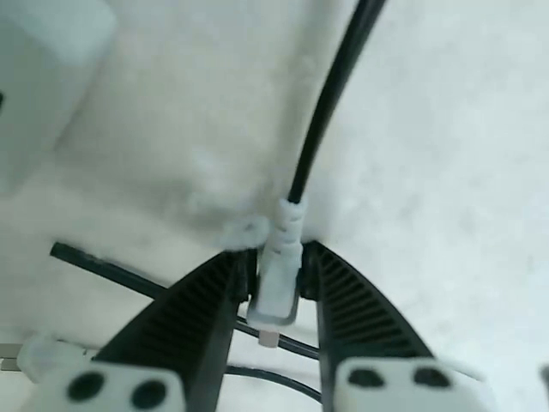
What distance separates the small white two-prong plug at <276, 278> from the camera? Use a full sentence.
The small white two-prong plug at <276, 278> has a depth from the camera of 12.0 centimeters.
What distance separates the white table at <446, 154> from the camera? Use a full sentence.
The white table at <446, 154> has a depth from the camera of 9.4 centimeters.
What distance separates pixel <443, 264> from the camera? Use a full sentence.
Pixel <443, 264> has a depth from the camera of 12.1 centimeters.
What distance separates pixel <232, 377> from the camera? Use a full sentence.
Pixel <232, 377> has a depth from the camera of 18.9 centimeters.
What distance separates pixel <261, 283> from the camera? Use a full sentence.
Pixel <261, 283> has a depth from the camera of 12.2 centimeters.
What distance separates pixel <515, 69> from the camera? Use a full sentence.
Pixel <515, 69> has a depth from the camera of 7.9 centimeters.
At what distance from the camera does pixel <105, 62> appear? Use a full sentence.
The estimated depth of pixel <105, 62> from the camera is 8.6 centimeters.
